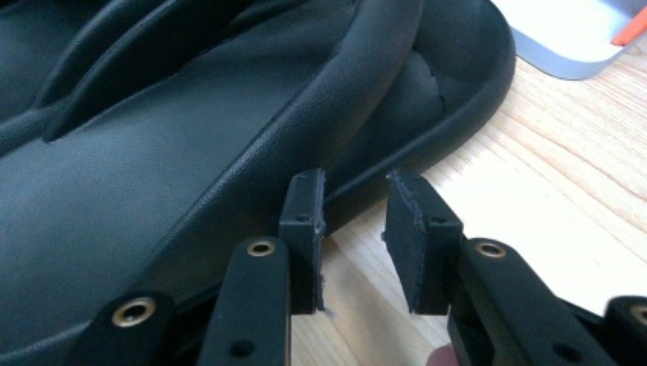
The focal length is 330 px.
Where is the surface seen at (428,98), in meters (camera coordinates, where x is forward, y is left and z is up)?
(0.163, -0.052, 0.041)

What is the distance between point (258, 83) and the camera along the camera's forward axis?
17.6cm

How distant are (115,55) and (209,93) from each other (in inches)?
1.84

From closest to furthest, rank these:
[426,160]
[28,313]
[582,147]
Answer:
[28,313] < [426,160] < [582,147]

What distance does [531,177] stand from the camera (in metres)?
0.15

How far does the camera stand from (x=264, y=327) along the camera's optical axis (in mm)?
51

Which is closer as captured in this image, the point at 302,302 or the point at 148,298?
the point at 148,298

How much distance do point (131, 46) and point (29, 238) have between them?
0.10 meters

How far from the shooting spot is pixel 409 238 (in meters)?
0.08

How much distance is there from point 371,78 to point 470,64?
9.2 centimetres

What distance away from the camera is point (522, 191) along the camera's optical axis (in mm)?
147

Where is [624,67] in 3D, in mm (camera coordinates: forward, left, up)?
(186, -170, 65)

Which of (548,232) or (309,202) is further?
(548,232)

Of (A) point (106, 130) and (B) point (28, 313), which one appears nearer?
(B) point (28, 313)

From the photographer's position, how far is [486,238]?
0.07 m

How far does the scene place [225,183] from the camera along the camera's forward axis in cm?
8.9

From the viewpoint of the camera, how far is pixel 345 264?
0.427 ft

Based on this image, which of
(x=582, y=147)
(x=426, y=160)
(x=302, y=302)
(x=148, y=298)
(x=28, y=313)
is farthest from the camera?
(x=582, y=147)

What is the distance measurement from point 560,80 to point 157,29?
0.705ft

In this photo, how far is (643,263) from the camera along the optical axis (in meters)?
0.13

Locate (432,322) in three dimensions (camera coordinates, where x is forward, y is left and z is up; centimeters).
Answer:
(12.0, -4.0, -5.1)

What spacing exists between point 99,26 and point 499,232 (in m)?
0.21

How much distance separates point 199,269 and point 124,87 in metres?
0.13
